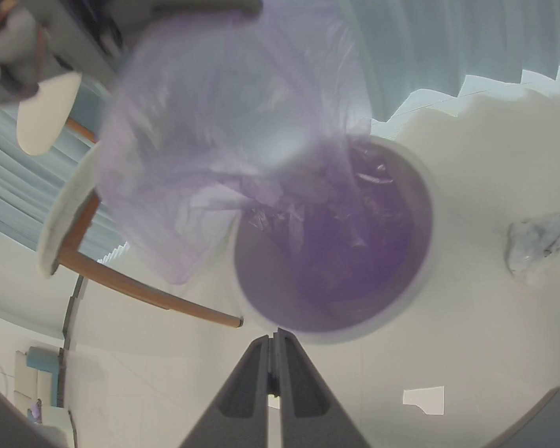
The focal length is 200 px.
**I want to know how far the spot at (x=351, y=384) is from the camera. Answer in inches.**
roughly 11.3 in

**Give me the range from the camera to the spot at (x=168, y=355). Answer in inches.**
roughly 22.4 in

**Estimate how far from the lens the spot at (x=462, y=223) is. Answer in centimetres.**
roughly 30.8 cm

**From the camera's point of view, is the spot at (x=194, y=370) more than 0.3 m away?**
yes

